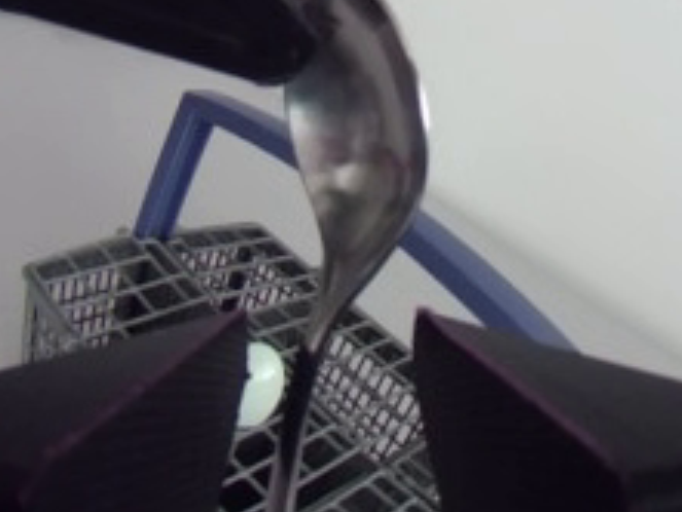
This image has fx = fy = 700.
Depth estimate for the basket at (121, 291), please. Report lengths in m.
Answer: 0.306 m.
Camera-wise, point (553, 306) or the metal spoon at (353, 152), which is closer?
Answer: The metal spoon at (353, 152).
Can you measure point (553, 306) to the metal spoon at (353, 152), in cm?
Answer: 64.5 cm.
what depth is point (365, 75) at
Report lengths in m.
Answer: 0.091 m.
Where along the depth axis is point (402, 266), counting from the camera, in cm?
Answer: 67.1 cm.
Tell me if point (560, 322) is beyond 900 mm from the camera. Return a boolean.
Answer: False
